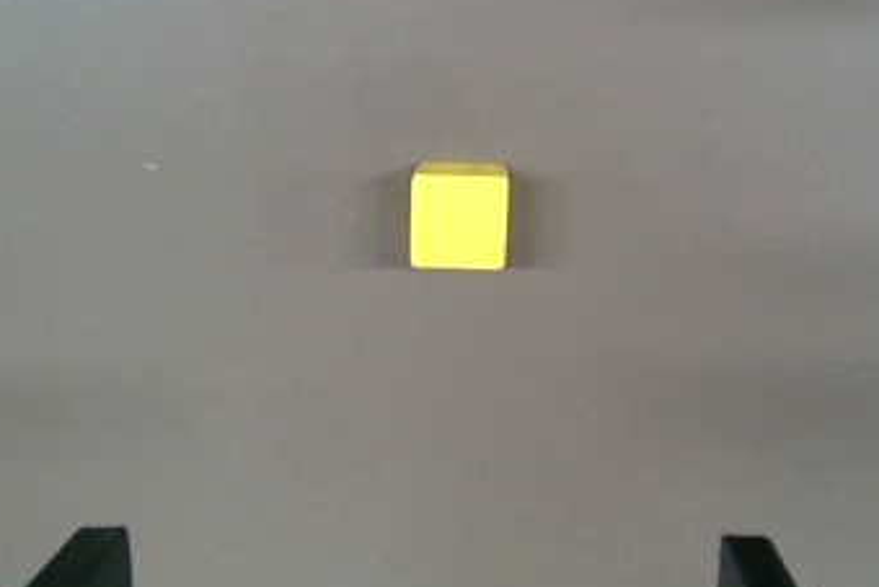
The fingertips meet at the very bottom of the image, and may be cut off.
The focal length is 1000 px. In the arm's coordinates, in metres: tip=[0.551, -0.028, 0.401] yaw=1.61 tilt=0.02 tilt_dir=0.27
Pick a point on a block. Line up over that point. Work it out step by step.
Block: at (458, 221)
Spot straight below the gripper: (468, 217)
Offset right in the image ≈ -0.005 m
Offset up in the image ≈ -0.002 m
Image right, in the arm's axes = (cos(yaw), sin(yaw)) = (cos(1.61), sin(1.61)) = (-0.039, 0.999)
Image up, in the arm's axes = (-sin(yaw), cos(yaw)) = (-0.999, -0.039)
Move = offset right * image right + offset up * image up = -0.005 * (-0.039, 0.999) + (-0.002) * (-0.999, -0.039) = (0.002, -0.005) m
Target = tip + move = (0.551, -0.028) + (0.002, -0.005) = (0.553, -0.033) m
Distance to move = sqrt(0.002^2 + (-0.005)^2) = 0.005 m
Lined up already (within 0.02 m)? 0.005 < 0.02, so yes
